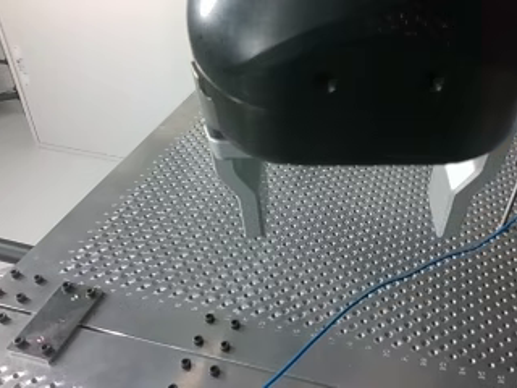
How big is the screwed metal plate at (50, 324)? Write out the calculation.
True span ≈ 9.2 cm
Opposite edges: (29, 355), (86, 287)
Span in pixels = sqrt((86 - 29)^2 + (355 - 287)^2) = 89 px
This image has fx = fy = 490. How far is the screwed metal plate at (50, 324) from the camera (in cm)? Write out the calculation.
Distance = focal length * true span / span in pixels = 490 * 9.2 / 89 = 50.7 cm
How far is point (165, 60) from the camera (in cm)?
165.5
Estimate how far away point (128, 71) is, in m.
1.731
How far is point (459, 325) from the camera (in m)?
0.564
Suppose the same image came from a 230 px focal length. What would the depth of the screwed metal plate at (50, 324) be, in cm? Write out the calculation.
Distance = focal length * true span / span in pixels = 230 * 9.2 / 89 = 23.8 cm
